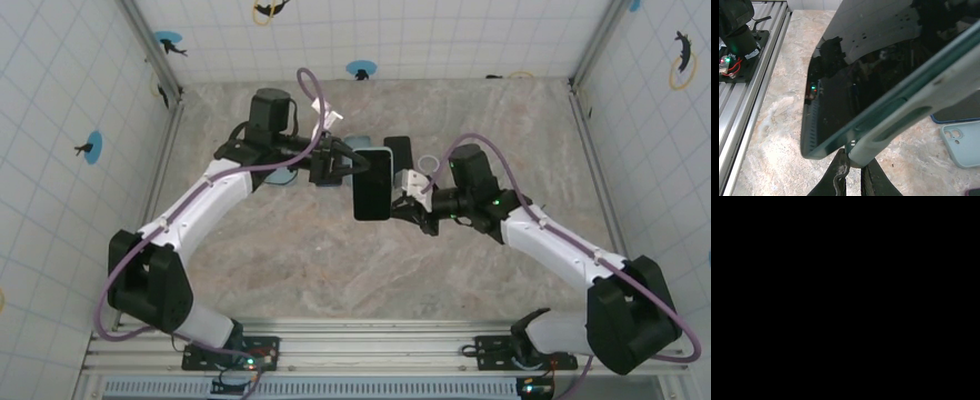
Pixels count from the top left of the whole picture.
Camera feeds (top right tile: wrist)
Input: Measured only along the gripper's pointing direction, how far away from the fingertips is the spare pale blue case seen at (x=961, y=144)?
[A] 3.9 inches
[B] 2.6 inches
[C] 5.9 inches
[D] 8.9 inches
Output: C
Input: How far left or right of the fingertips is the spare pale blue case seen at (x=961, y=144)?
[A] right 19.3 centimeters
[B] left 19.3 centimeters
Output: A
